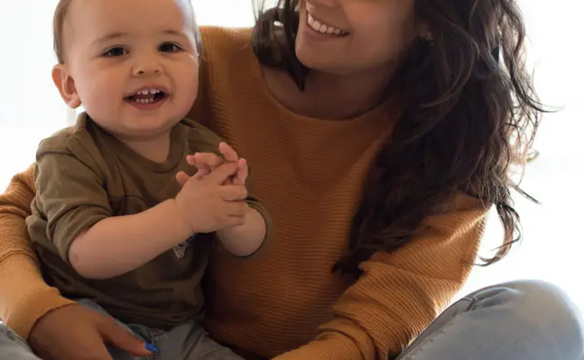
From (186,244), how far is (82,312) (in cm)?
19

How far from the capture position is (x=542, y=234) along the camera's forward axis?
313cm

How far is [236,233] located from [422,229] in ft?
0.98

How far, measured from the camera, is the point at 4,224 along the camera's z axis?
129cm

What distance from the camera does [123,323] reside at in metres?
1.20

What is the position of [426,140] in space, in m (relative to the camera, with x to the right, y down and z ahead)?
(0.19, -0.06, 1.42)

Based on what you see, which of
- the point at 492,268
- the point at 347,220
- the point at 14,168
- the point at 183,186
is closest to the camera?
the point at 183,186

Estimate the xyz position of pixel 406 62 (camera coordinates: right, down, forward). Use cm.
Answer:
(17, -17, 149)

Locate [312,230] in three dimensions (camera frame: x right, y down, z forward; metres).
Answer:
(0.03, 0.07, 1.40)

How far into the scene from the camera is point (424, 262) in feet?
4.29

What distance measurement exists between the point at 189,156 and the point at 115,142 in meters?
0.21

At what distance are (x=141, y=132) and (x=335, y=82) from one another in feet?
1.31

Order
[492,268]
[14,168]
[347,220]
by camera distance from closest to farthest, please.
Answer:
[347,220], [14,168], [492,268]

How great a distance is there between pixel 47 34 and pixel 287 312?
4.39ft

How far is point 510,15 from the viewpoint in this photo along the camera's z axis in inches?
58.5

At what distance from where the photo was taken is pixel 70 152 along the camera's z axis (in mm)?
1190

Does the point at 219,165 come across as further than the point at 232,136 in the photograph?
No

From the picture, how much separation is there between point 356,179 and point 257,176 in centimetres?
14

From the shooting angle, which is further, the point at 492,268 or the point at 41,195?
the point at 492,268

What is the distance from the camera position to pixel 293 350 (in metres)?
1.19

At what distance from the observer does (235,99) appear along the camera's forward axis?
1.45 m

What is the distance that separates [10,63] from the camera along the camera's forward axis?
234 cm

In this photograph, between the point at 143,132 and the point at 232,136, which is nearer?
the point at 143,132
